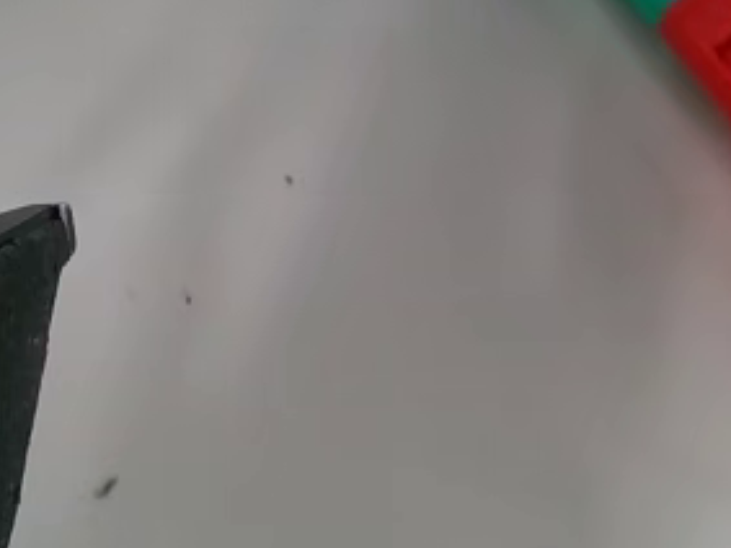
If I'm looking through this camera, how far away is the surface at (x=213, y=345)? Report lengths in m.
~0.205 meters
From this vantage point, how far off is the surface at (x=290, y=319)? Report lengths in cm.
~20.9 centimeters
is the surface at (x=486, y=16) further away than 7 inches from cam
Yes
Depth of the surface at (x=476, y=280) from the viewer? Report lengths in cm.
~21.5 centimeters
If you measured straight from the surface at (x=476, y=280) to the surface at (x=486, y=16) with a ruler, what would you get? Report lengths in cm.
~8.1 centimeters
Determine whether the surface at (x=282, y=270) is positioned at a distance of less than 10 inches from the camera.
Yes
